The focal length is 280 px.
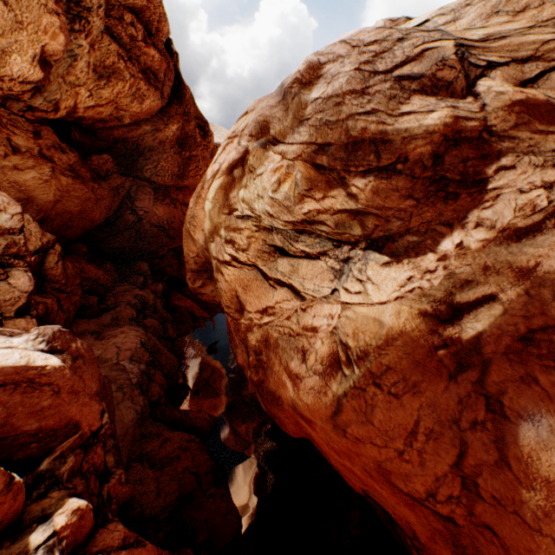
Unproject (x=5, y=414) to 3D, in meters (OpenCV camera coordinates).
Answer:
(-7.63, 3.83, 7.79)

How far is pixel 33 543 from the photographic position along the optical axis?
699cm

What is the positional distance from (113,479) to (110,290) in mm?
26652

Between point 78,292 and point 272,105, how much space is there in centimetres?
2307

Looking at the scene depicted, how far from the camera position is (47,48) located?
16.8 m

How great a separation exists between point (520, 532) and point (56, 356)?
14.6m

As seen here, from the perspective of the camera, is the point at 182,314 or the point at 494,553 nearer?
the point at 494,553

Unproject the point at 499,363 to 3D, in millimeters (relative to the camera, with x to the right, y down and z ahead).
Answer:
(6381, 2485, 7992)

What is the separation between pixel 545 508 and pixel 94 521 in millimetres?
12537

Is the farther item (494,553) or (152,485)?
(152,485)

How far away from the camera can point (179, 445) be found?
57.8 feet

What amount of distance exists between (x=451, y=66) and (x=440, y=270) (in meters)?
8.50

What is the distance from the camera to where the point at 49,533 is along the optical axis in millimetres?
7180

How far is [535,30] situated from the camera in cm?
1184

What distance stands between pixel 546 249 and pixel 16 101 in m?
30.8

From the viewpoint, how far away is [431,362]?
8.40m

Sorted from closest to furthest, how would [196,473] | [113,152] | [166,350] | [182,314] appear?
[196,473], [113,152], [166,350], [182,314]

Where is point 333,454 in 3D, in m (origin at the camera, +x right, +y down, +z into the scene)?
(2.07, 6.56, 10.26)

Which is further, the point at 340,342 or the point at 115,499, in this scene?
the point at 115,499

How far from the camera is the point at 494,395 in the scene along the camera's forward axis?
7.98 m

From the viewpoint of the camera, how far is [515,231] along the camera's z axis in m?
8.20

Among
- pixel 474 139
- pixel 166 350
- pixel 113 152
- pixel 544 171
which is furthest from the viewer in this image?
pixel 166 350

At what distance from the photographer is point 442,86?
1098cm
